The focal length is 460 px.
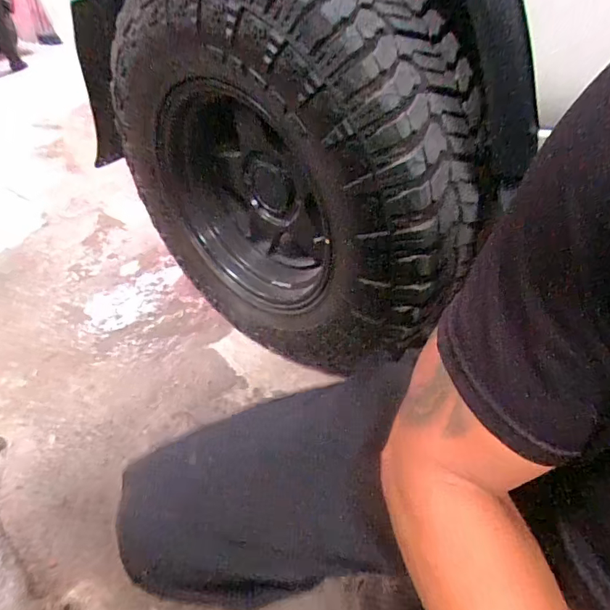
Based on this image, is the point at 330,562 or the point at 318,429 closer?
the point at 330,562

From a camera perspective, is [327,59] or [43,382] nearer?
[327,59]

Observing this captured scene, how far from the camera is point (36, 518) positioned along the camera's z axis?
0.81 m

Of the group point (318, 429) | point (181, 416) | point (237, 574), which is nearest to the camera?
point (237, 574)

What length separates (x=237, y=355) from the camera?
1.09 m

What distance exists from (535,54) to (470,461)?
0.45 m

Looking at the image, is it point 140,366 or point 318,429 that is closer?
point 318,429

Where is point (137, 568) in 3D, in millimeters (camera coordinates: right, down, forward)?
(-135, 211, 369)

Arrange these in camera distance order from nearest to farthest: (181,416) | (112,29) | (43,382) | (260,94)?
(260,94)
(112,29)
(181,416)
(43,382)

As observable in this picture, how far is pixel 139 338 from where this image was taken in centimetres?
114.7

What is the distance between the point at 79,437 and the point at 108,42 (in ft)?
2.52

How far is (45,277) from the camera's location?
1431 mm

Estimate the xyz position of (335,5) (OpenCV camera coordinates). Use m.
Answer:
(0.038, -0.382, 0.579)

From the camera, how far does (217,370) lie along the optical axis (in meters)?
1.05

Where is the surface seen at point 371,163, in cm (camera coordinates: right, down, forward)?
(8.6, -18.3, 59.2)

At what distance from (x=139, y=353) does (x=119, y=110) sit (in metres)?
0.54

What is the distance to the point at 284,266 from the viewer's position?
1.01m

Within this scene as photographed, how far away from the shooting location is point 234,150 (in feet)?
3.02

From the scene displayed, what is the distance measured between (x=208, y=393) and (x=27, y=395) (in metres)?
0.43

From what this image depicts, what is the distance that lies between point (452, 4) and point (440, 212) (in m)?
0.31

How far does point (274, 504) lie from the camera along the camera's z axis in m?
0.43

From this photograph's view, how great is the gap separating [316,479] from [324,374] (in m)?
0.55

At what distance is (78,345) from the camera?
3.778 feet
